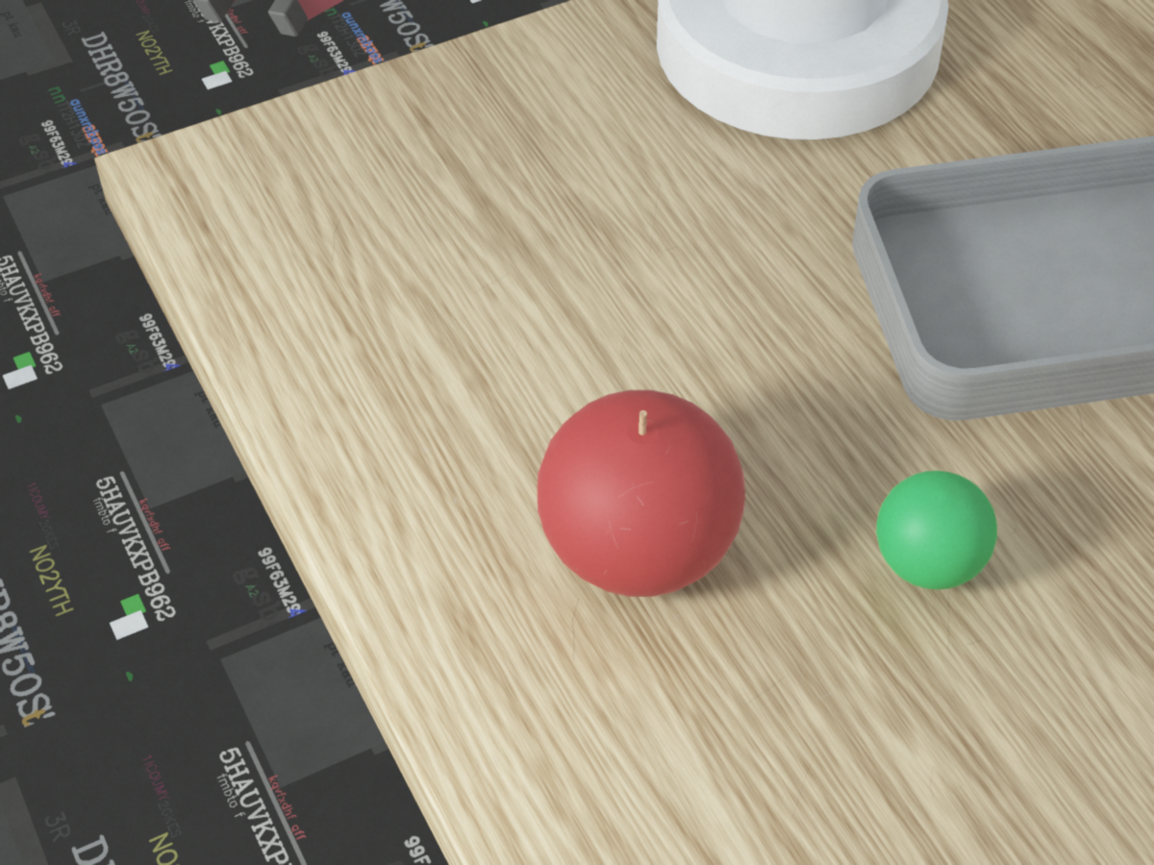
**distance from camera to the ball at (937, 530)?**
about 26.6 inches

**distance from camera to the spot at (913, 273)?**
about 31.6 inches

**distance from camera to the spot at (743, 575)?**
about 28.0 inches

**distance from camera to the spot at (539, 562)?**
about 28.1 inches

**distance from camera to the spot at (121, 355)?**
about 78.2 inches

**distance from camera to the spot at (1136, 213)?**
about 32.4 inches

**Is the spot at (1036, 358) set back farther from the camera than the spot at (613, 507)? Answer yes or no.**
yes

